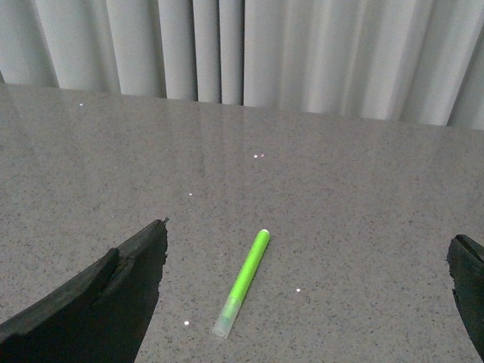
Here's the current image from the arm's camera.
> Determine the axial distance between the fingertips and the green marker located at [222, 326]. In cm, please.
11.9 centimetres
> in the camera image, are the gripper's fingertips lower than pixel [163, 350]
No
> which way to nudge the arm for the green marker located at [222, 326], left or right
Left
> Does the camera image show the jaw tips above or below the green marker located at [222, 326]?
Above
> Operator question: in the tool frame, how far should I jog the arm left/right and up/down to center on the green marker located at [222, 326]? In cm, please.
5.7 centimetres left, then 21.9 centimetres down
